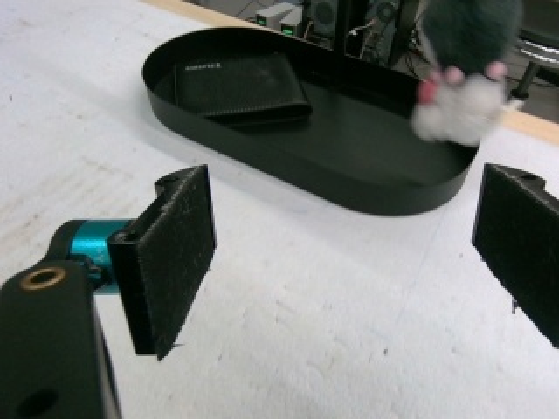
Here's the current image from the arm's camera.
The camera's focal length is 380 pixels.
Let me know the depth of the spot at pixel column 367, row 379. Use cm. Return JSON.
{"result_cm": 19}

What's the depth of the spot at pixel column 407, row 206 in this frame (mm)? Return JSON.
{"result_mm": 256}

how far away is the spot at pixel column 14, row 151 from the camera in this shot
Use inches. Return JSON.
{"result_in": 12}

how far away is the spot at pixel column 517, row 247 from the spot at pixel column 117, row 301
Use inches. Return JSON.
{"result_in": 8}

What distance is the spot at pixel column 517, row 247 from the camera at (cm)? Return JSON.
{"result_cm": 9}

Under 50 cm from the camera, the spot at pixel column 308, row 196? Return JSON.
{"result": true}

